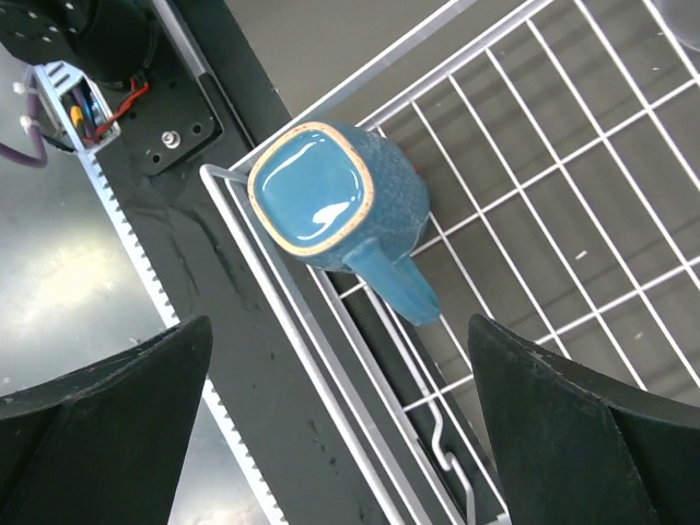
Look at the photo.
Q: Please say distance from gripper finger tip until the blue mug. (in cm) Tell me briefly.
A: 5.4 centimetres away.
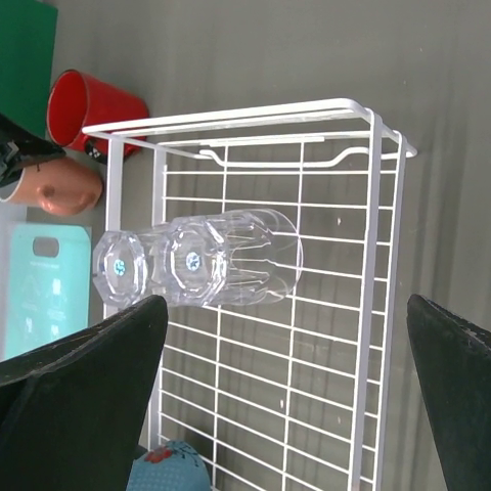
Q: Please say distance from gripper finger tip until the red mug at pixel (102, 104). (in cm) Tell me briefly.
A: 40.8 centimetres away.
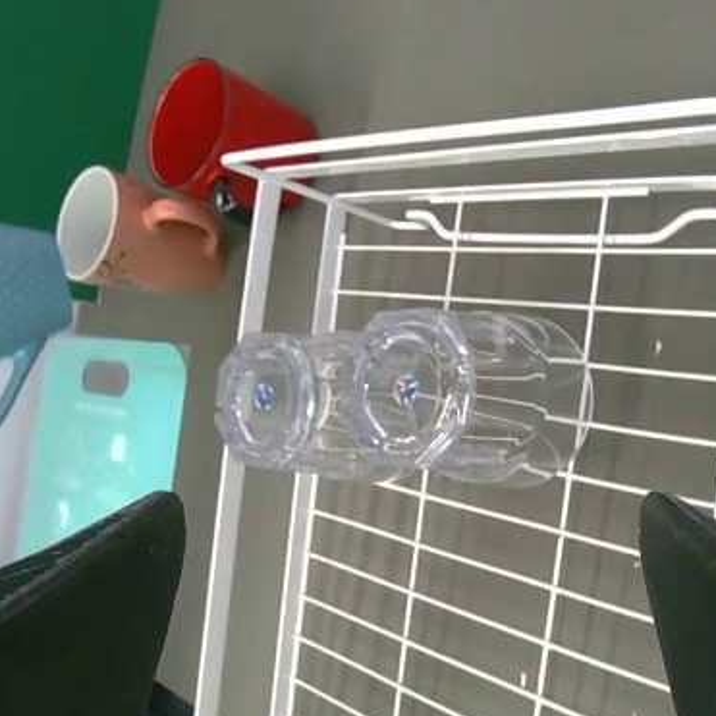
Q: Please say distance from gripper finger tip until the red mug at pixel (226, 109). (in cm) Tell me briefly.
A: 40.4 centimetres away.
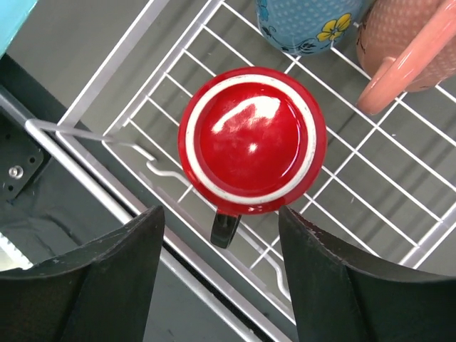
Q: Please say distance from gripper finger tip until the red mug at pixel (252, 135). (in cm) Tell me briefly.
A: 4.4 centimetres away.
